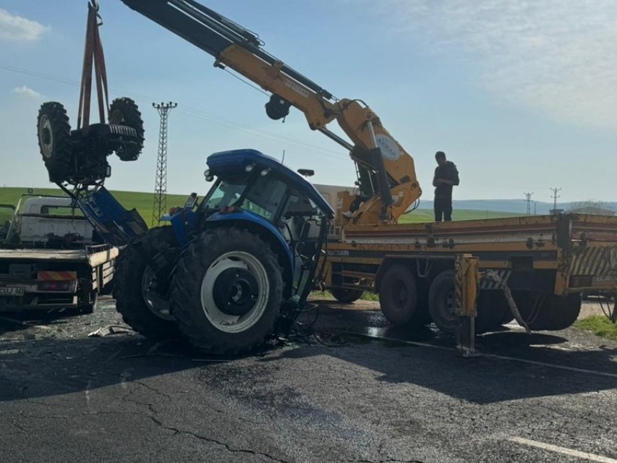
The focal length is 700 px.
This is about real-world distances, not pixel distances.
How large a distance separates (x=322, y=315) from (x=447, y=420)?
21.3 feet

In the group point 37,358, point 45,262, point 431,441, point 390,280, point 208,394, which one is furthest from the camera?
point 390,280

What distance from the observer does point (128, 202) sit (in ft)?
254

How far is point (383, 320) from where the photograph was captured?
11.6 meters

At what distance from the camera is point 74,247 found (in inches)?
482

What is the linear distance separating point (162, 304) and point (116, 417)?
133 inches

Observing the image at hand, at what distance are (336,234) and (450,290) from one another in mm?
3571

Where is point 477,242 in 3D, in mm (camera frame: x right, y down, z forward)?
(2213, 147, 9347)

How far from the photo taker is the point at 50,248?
12087mm

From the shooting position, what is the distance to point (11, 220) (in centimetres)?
1385

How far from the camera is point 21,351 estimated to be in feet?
24.9

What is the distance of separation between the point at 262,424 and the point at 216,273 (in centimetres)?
271

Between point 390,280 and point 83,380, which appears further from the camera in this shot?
point 390,280

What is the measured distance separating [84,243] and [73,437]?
26.2 feet

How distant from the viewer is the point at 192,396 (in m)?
5.89

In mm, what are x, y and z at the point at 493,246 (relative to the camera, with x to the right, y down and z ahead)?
(2357, 189, 9115)

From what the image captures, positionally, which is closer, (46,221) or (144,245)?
(144,245)

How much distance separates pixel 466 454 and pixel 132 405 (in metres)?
2.63

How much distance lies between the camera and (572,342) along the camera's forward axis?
9.63m

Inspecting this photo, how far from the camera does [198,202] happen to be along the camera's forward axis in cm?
907

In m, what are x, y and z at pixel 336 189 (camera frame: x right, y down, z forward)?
(0.68, -1.04, 17.14)

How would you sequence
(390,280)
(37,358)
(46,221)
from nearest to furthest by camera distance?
(37,358)
(390,280)
(46,221)
